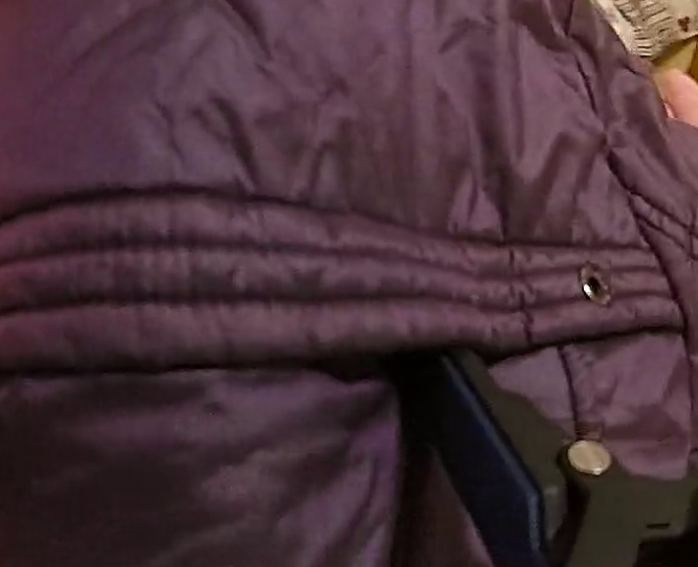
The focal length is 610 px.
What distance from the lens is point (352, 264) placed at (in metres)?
0.099

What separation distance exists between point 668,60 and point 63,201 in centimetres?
169.2

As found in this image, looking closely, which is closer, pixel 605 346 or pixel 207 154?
pixel 207 154

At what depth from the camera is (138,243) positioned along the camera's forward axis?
0.085 m

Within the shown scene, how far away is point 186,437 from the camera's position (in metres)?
0.084

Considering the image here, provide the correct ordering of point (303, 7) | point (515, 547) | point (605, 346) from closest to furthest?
point (515, 547) < point (303, 7) < point (605, 346)

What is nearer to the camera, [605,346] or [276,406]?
[276,406]

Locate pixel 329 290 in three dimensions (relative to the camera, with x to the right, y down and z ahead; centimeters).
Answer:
(-0.3, 0.1, 9.7)

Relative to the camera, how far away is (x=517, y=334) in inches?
4.84

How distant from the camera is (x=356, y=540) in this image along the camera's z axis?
0.323 ft

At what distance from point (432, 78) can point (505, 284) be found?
0.149 feet

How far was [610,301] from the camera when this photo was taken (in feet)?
0.479

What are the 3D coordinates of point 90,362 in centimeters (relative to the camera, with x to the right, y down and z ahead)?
(-3.7, 1.3, 8.2)

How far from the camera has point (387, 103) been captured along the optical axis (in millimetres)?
112

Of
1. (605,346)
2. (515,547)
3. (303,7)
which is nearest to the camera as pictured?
(515,547)

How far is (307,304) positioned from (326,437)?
0.023 m

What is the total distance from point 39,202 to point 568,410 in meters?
0.121

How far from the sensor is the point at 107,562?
8.2 cm

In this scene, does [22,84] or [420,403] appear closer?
[22,84]

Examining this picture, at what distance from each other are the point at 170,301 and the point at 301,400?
27 mm

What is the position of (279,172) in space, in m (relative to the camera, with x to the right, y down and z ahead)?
(-0.011, -0.018, 0.096)

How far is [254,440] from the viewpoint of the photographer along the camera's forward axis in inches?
3.51

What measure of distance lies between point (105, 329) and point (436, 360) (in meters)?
0.059
